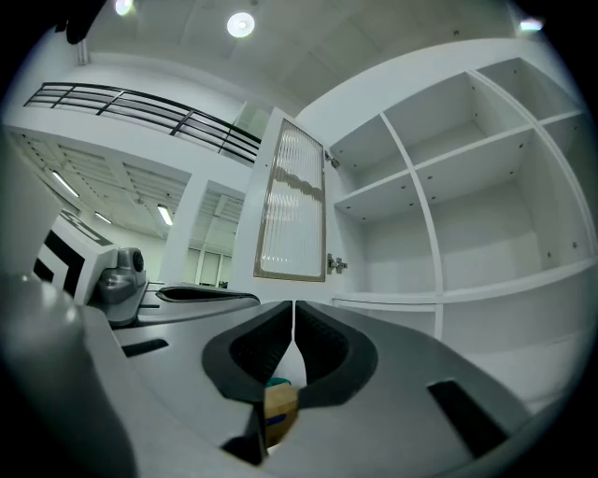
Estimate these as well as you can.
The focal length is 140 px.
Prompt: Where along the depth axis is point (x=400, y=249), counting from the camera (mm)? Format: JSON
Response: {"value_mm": 462}

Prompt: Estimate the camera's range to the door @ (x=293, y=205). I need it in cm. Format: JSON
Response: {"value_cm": 38.0}

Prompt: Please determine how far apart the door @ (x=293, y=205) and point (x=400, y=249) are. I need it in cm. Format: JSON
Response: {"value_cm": 42.9}

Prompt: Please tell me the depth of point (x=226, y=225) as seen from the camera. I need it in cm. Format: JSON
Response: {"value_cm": 293.3}

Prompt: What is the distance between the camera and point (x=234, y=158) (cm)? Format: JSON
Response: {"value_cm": 194.4}

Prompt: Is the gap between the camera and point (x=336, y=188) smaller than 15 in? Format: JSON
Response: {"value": false}

